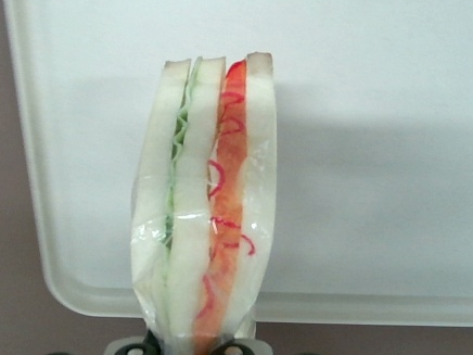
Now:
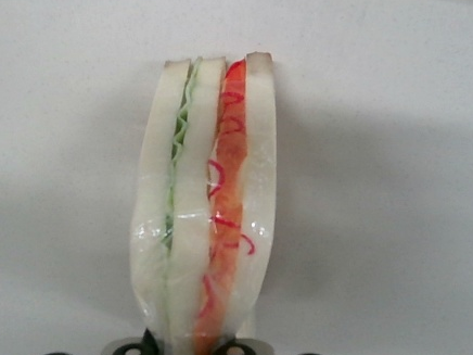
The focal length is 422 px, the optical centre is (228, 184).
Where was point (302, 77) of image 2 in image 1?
[363, 11]
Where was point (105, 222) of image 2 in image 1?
hidden
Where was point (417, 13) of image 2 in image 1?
out of view
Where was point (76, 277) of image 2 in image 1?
hidden
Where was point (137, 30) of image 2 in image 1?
out of view
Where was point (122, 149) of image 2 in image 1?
hidden
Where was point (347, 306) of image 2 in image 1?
[418, 200]
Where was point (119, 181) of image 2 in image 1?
hidden
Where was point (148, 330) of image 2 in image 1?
on the gripper
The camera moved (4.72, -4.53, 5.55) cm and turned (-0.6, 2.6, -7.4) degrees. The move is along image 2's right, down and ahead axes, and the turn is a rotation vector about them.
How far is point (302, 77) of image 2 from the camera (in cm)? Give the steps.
Match in image 1: (363, 11)
Lens distortion: small
With the camera's turn undone = (363, 11) rotated by (0.6, -2.6, 7.4) degrees = (364, 26)
Shift in x = 364 - 302 = 62 px
Pixels from centre = 364 - 228 = 136 px
Depth = (focal length × move right - pixels from centre × move ahead) / shift = (422 × 4.72 - 136 × 5.55) / 62 = (1991.84 - 754.8) / 62 = 1237.04 / 62 = 20.0 cm
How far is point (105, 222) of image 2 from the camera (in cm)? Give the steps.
Match in image 1: hidden, so can't triangulate
Depth by eye ≈ 22.4 cm
